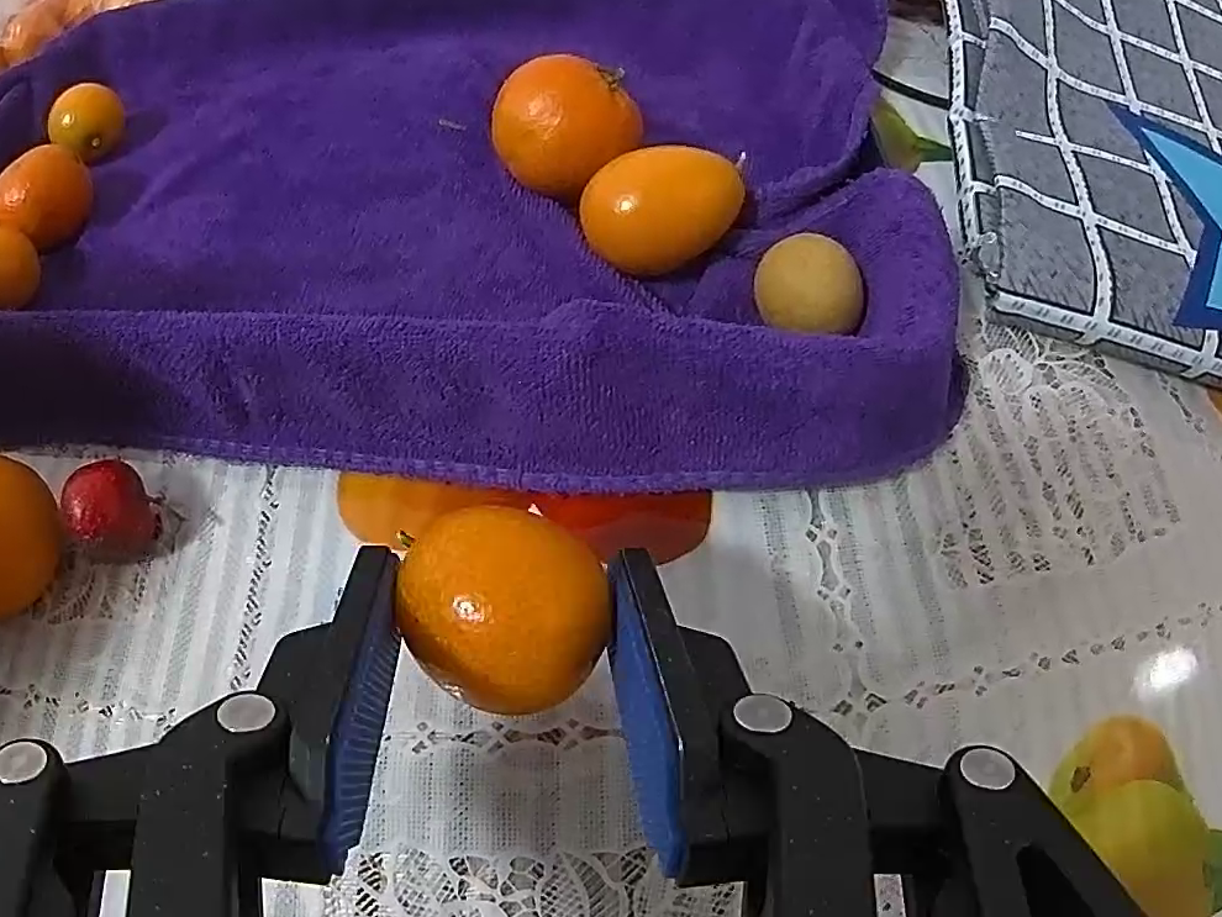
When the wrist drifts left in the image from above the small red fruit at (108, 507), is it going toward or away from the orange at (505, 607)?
away from
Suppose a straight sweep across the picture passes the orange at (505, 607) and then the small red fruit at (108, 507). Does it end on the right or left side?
left
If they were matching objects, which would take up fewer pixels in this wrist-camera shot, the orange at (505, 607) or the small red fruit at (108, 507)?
the small red fruit
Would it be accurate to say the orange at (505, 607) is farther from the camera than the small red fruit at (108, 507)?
no
